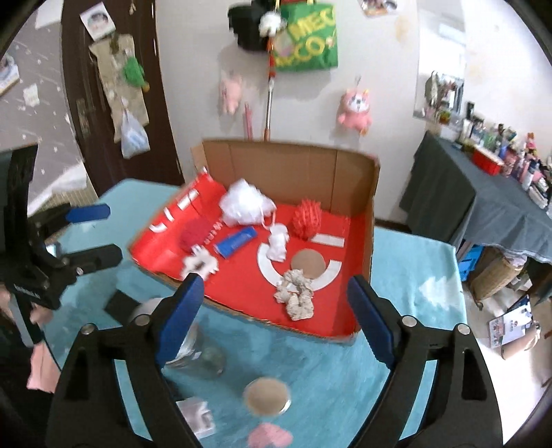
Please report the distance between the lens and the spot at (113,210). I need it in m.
0.484

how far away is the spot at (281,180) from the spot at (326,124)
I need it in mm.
904

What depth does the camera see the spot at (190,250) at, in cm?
34.6

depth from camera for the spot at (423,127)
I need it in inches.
35.1

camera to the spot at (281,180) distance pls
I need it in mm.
417

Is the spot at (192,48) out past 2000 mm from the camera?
nope

